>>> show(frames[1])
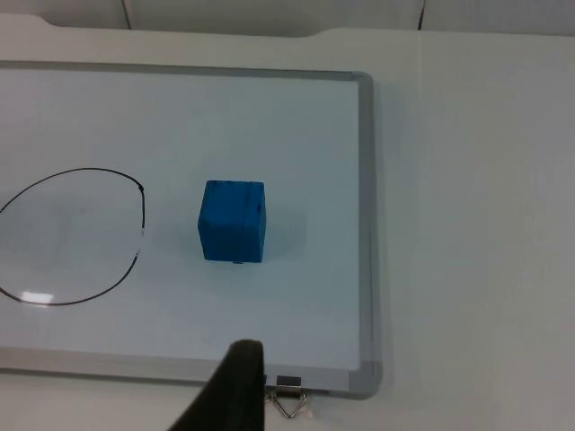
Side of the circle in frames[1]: left.
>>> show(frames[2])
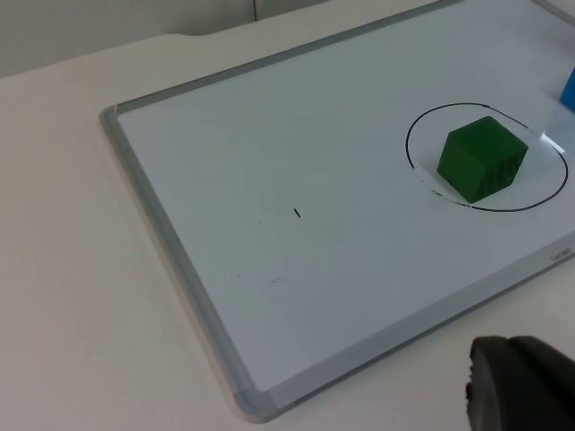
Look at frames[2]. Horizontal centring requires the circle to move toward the left.
